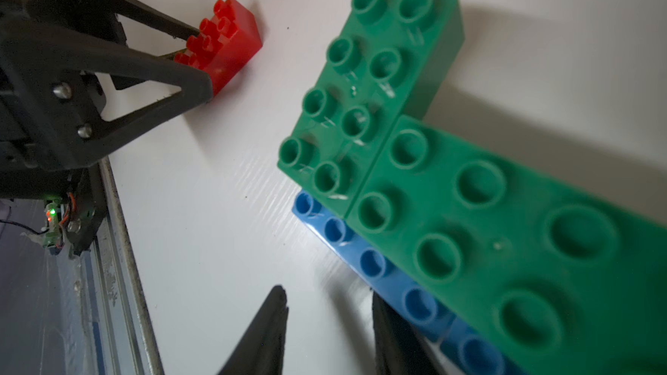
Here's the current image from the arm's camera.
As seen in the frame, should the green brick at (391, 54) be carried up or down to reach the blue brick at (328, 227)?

Down

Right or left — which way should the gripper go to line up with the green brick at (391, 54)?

Right

